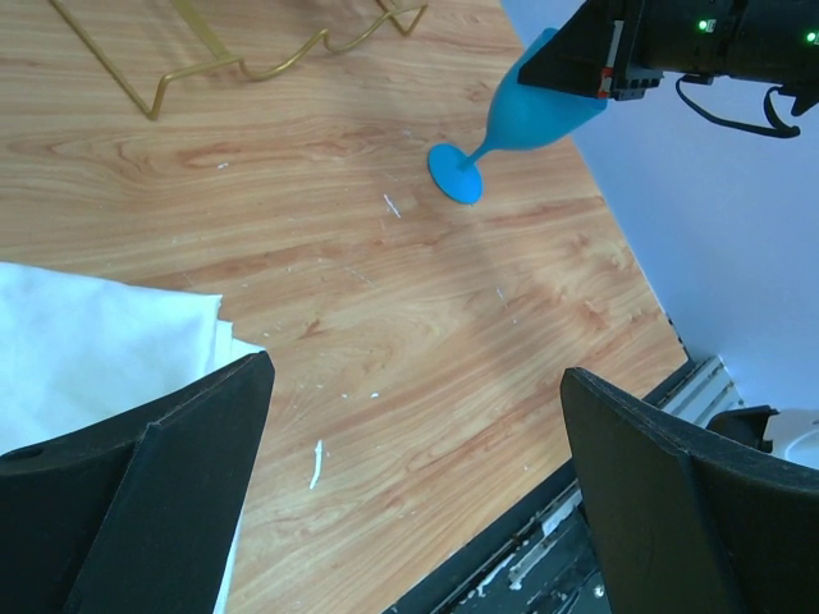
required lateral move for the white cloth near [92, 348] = left
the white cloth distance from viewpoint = 286 millimeters
